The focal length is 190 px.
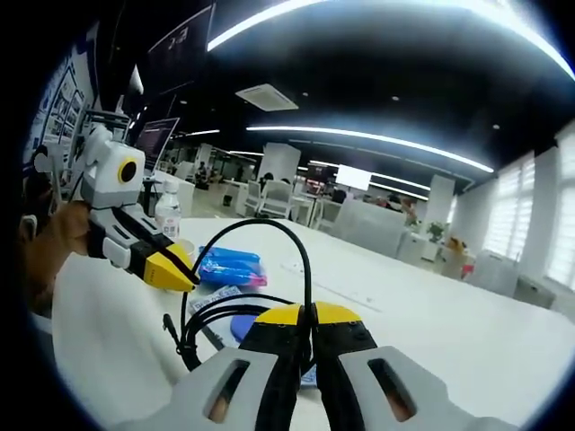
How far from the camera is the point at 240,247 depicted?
55.7cm

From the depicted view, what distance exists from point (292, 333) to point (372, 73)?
106.06 inches

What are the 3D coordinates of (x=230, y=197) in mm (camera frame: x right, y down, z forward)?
(-1880, -535, 4498)

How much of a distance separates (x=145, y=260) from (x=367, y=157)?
5.106 meters

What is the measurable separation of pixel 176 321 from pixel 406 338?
1.323 feet

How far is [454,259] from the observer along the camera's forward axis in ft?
7.490

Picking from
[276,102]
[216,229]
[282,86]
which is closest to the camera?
[216,229]

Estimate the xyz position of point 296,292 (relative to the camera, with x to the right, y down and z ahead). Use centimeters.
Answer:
(-2.1, 16.1, 39.6)

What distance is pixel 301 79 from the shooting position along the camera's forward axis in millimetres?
2343

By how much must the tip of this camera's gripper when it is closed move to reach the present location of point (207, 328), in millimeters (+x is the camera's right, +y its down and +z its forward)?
(-146, 95, 76)

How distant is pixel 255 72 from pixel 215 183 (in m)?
3.334

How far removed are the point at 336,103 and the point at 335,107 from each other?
122mm

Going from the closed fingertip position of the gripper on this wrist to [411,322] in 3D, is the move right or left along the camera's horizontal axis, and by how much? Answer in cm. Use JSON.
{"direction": "right", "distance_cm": 22.9}

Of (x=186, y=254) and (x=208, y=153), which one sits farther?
(x=208, y=153)

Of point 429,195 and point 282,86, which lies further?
point 429,195

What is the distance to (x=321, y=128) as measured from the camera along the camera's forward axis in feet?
12.726

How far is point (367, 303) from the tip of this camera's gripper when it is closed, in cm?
34.4

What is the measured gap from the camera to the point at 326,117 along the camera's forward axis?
11.461 feet

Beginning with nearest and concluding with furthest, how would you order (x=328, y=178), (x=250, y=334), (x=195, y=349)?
(x=250, y=334)
(x=195, y=349)
(x=328, y=178)

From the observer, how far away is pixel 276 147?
4579mm

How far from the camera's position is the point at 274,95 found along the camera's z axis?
8.826 ft

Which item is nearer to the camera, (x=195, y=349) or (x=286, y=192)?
(x=195, y=349)

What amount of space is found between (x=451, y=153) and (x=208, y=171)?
5.929m

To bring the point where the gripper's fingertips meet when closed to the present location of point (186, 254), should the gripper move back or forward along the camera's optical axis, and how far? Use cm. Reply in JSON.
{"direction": "forward", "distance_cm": 4.1}

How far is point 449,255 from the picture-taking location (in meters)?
2.403

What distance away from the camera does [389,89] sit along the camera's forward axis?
6.584 ft

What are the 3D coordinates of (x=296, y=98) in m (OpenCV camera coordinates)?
(-0.157, -2.132, 2.905)
